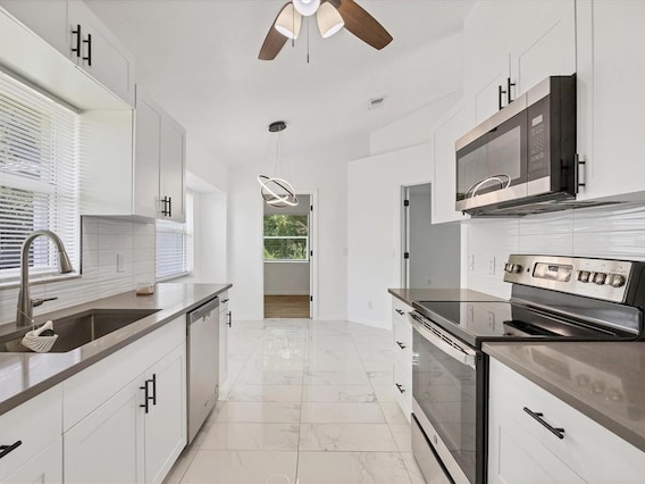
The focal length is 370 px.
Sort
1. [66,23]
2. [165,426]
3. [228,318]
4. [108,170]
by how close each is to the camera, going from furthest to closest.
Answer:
[228,318] > [108,170] > [165,426] > [66,23]

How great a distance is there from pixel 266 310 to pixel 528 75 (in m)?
5.83

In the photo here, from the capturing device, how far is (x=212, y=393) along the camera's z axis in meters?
2.59

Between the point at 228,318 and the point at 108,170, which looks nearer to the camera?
the point at 108,170

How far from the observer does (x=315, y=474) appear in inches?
78.2

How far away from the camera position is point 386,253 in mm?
5223

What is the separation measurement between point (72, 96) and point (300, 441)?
7.76ft

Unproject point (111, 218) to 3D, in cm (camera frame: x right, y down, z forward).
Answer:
(-142, -16, 242)

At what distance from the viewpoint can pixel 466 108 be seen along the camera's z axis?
2319 millimetres

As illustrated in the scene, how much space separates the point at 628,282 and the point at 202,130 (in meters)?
3.74

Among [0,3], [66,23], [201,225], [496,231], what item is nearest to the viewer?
[0,3]

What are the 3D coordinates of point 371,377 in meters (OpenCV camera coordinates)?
(0.45, 1.26, 3.42)

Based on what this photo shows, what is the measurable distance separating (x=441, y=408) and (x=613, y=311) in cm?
80

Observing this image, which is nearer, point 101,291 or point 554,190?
point 554,190

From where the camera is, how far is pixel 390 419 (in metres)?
2.60

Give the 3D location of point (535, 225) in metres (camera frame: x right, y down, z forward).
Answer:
(1.16, -0.09, 2.05)

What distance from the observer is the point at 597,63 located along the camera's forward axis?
1.25 m

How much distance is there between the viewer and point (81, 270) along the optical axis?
2114 millimetres

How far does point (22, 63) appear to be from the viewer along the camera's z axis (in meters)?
1.50

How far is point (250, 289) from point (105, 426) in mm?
4645

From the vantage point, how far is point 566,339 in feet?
4.40

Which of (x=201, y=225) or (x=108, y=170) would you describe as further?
(x=201, y=225)

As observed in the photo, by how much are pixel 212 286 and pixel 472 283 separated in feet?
6.68
